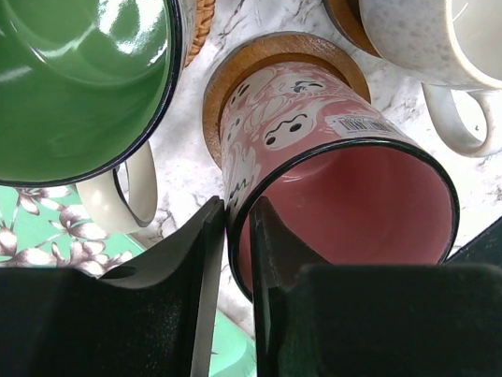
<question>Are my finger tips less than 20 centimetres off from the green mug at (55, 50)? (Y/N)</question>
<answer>Y</answer>
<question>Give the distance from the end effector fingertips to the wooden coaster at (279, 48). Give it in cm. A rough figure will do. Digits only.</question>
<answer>11</answer>
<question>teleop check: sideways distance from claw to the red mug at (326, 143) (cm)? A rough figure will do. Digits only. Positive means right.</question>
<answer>+3</answer>
